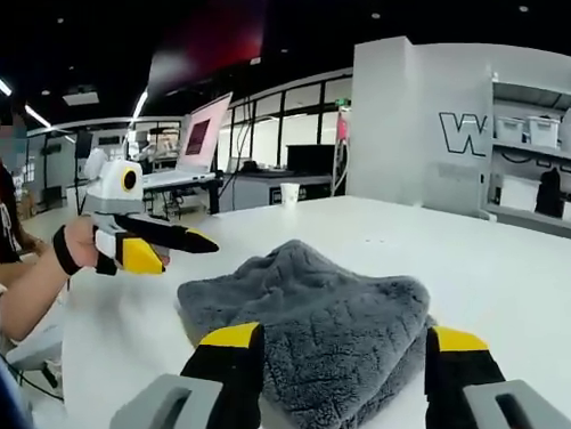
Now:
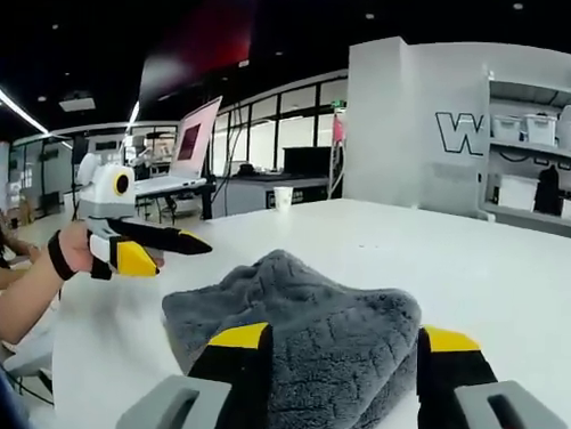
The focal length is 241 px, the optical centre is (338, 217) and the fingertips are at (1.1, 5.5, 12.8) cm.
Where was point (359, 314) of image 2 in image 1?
[373, 298]
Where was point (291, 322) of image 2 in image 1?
[308, 305]
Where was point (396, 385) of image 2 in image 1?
[408, 362]
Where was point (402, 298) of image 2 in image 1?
[412, 284]
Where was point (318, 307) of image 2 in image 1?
[334, 292]
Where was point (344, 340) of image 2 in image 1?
[362, 319]
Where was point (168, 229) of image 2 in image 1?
[174, 227]
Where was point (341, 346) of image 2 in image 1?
[360, 323]
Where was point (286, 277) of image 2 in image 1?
[303, 265]
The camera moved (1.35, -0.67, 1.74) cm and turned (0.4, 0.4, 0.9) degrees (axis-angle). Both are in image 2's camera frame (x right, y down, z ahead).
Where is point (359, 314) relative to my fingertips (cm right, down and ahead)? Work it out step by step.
Match in image 1: (373, 298)
Lens distortion: too large to triangulate
Estimated depth ~ 18.3 cm
Right of the camera ~ 1.7 cm
Down from the camera ~ 7.8 cm
From the fingertips = (right, down, depth) - fingertips = (1.7, 7.8, 18.3) - (1.1, 5.5, 12.8) = (0.6, 2.3, 5.5) cm
Between the fingers? no
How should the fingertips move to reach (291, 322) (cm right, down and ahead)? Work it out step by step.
Match in image 1: (308, 305)
Lens distortion: too large to triangulate
Estimated depth ~ 16.4 cm
Right of the camera ~ -3.5 cm
Down from the camera ~ 7.7 cm
From the fingertips = (right, down, depth) - fingertips = (-3.5, 7.7, 16.4) - (1.1, 5.5, 12.8) = (-4.6, 2.2, 3.6) cm
Between the fingers? no
